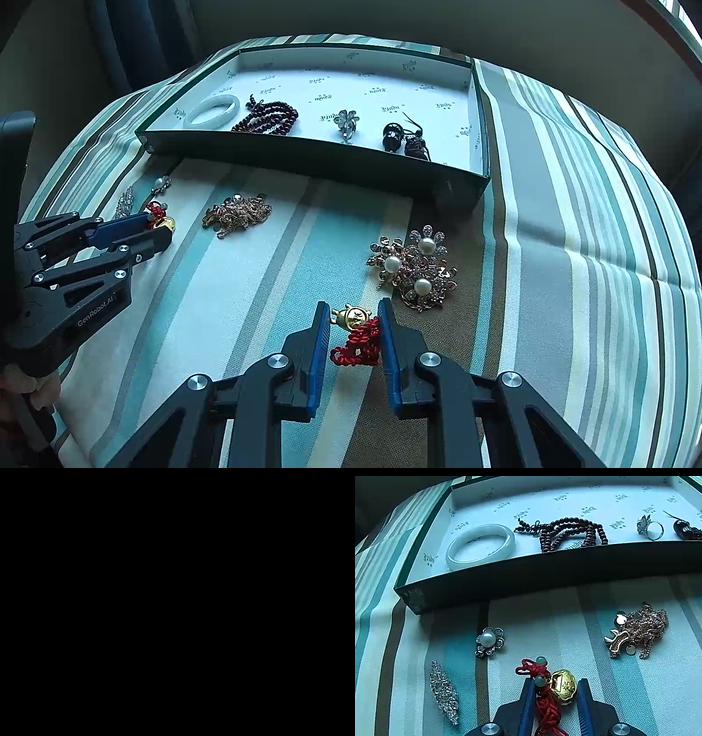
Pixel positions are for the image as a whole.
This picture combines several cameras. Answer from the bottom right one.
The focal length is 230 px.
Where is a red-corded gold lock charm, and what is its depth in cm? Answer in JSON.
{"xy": [563, 687], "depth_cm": 11.7}
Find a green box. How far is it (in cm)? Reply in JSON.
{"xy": [579, 567], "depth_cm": 15.3}
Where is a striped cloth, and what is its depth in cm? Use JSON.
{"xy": [687, 709], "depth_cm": 11.4}
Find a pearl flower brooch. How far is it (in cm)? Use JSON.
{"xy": [490, 641], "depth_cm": 14.3}
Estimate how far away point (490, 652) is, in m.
0.142
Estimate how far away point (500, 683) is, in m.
0.132
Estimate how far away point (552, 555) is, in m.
0.139
